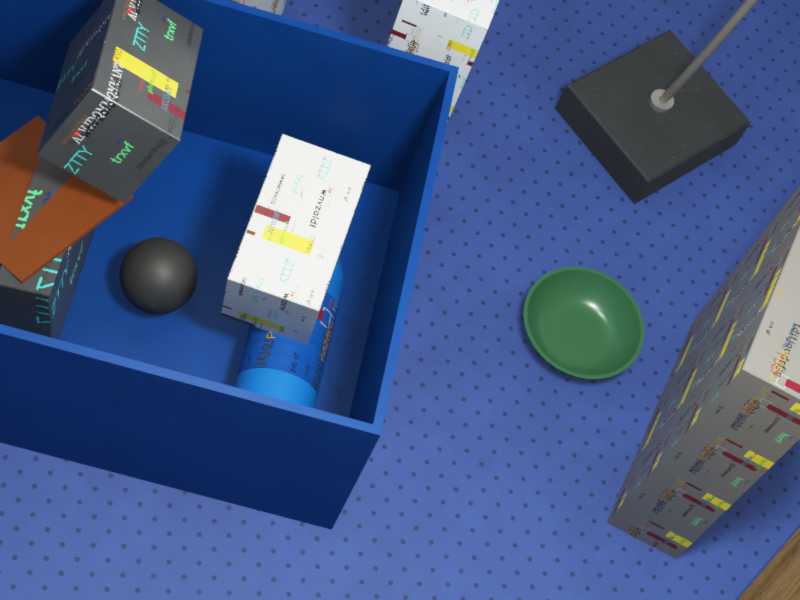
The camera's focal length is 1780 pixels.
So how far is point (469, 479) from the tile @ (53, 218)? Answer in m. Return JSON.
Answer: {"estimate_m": 0.36}
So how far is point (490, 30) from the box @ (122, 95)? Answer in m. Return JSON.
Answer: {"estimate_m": 0.45}
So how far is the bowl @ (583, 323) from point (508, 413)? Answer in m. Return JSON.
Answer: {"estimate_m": 0.10}
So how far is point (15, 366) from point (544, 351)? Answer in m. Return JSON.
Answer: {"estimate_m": 0.43}
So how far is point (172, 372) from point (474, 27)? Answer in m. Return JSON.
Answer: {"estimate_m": 0.34}
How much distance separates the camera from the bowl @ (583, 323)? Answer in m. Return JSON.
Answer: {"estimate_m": 1.40}
